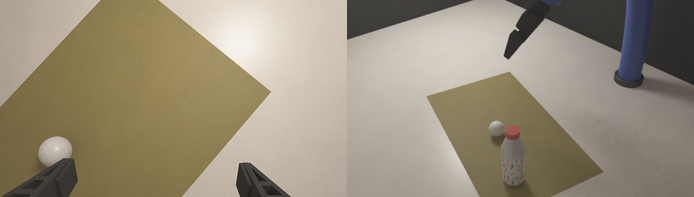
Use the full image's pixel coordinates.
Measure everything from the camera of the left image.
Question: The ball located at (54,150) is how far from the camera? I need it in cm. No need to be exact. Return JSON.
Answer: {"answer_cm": 27}

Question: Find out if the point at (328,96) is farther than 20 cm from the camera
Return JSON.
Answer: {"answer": true}

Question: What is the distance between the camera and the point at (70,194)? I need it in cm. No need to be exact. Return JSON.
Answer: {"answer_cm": 30}

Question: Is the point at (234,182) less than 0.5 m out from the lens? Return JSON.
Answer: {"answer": true}

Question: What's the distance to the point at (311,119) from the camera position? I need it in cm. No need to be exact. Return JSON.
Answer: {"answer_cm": 29}

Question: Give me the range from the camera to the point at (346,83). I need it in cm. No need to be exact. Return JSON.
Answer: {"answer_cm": 30}

